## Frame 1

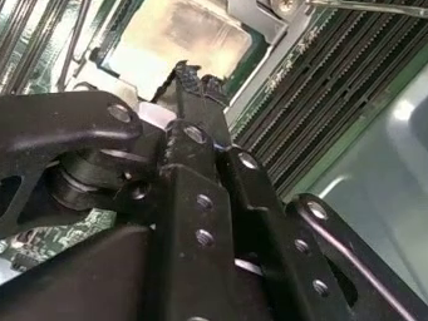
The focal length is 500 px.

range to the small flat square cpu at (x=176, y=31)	17.9 cm
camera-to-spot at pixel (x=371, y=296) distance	10.7 cm
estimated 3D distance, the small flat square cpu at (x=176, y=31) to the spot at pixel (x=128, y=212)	9.0 cm
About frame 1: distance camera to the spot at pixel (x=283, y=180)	23.2 cm
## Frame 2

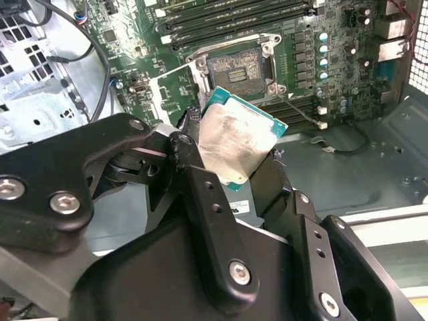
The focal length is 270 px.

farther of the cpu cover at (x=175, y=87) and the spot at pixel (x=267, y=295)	the cpu cover at (x=175, y=87)
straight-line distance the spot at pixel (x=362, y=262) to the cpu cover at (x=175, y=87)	26.3 cm
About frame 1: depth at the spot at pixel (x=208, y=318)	6.8 cm
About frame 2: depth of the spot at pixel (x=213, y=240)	6.7 cm
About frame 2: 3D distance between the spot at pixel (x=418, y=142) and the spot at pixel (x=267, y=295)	23.6 cm
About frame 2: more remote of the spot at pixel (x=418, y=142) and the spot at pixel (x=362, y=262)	the spot at pixel (x=418, y=142)
